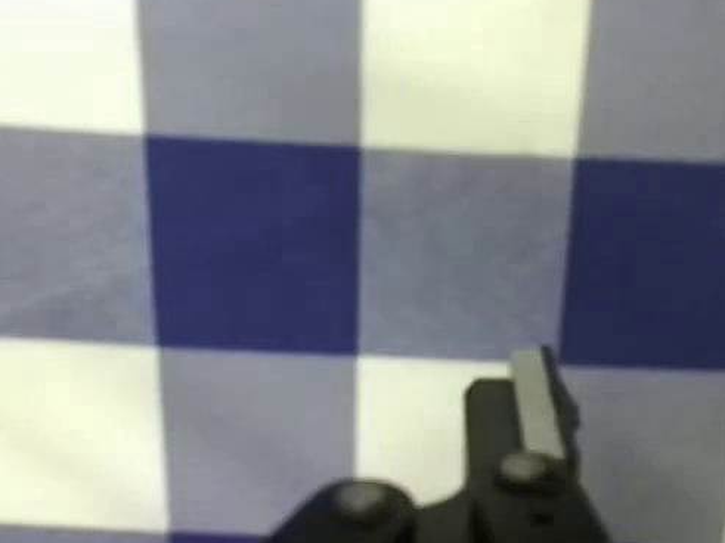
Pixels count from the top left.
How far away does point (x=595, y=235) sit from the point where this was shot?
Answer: 21.0 cm
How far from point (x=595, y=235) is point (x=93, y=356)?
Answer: 10.5 cm
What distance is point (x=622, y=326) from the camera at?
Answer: 21.5 cm
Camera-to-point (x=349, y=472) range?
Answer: 23.2 cm
